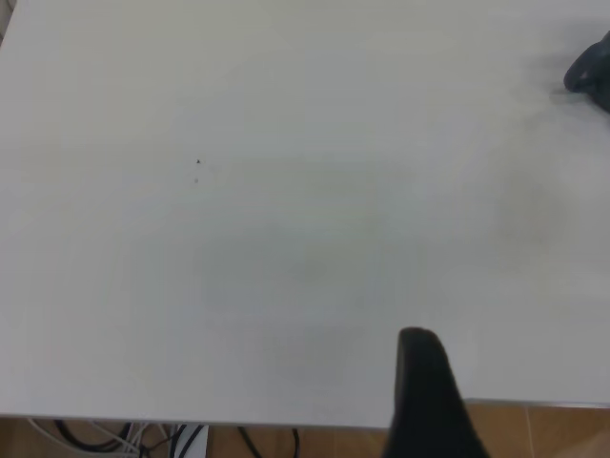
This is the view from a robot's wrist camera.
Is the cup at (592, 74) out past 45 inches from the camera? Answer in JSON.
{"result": false}
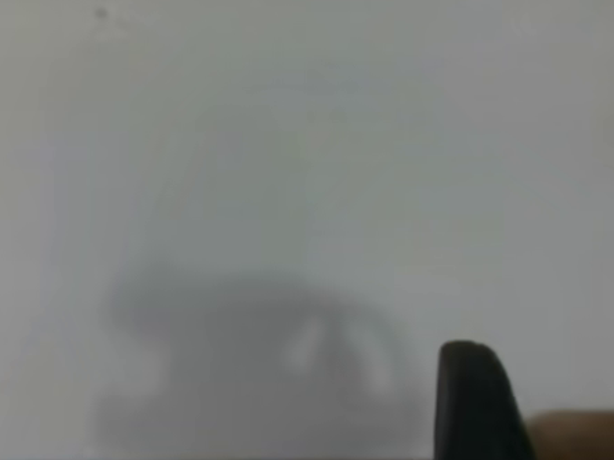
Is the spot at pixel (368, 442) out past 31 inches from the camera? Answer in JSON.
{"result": false}
